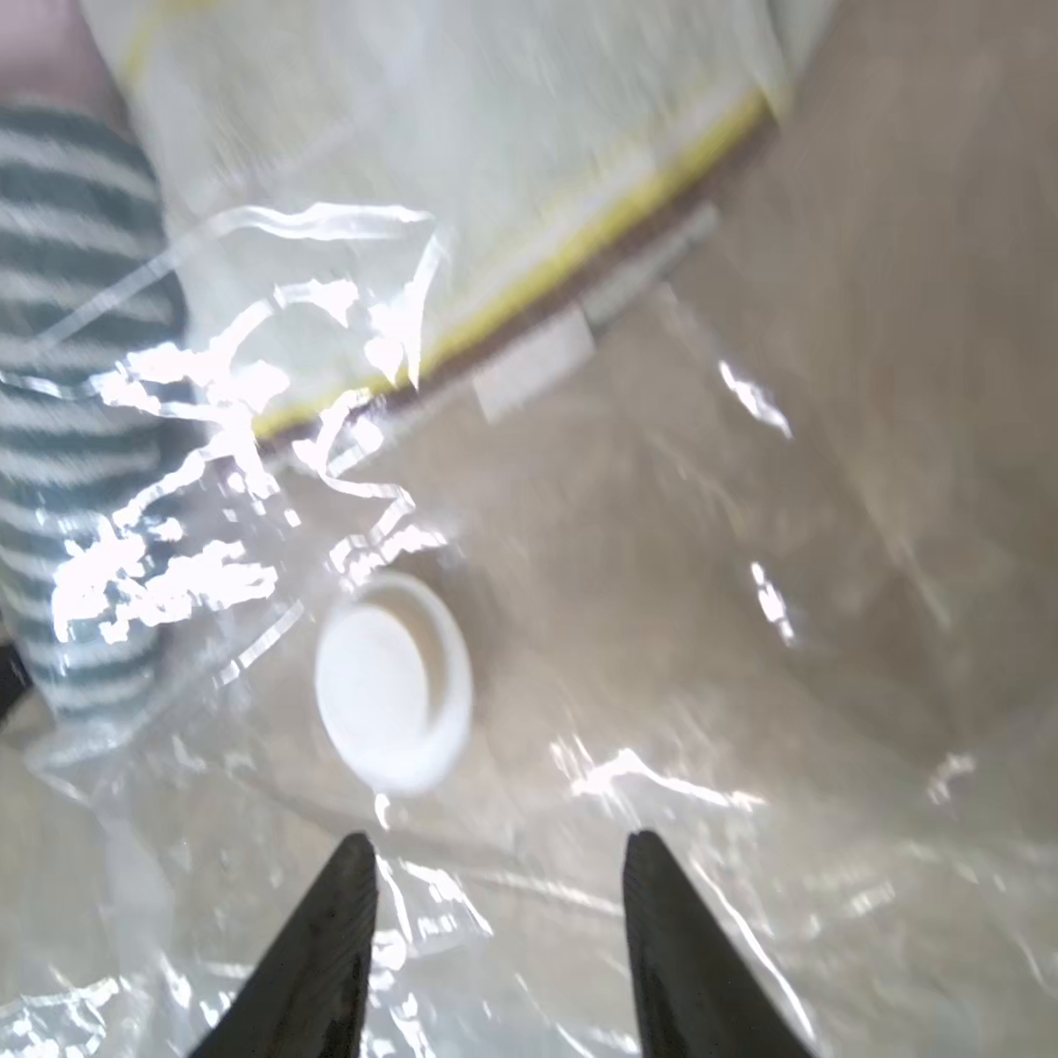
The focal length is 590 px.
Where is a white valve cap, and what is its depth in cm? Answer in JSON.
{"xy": [394, 681], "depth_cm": 15.2}
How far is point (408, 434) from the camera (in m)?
0.162
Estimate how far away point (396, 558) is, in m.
0.170
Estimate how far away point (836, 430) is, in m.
0.118
